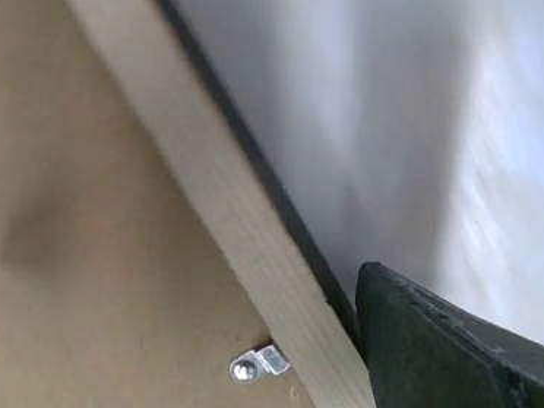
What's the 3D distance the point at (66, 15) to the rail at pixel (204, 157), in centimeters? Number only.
4.5

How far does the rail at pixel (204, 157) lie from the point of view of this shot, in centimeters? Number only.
14.3

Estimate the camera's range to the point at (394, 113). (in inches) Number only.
5.6

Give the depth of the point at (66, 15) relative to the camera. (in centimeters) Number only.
13.7

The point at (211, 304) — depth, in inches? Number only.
6.2

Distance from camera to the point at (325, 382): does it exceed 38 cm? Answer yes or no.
no

